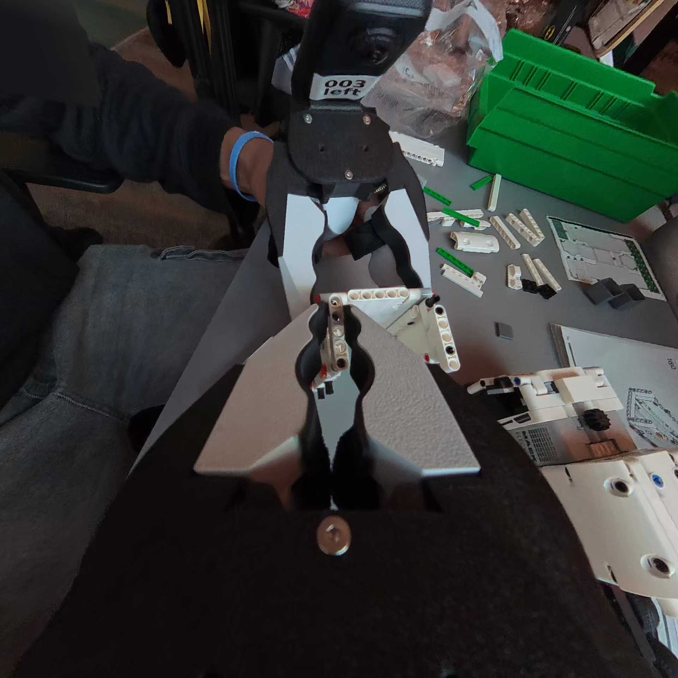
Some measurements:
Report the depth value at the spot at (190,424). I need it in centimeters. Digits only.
7.5
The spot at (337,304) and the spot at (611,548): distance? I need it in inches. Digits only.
7.3
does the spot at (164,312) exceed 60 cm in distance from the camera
No.
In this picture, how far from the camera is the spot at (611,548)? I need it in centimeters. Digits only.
14.2
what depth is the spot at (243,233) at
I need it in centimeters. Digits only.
105.7
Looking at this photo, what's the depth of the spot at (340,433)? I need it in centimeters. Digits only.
22.1
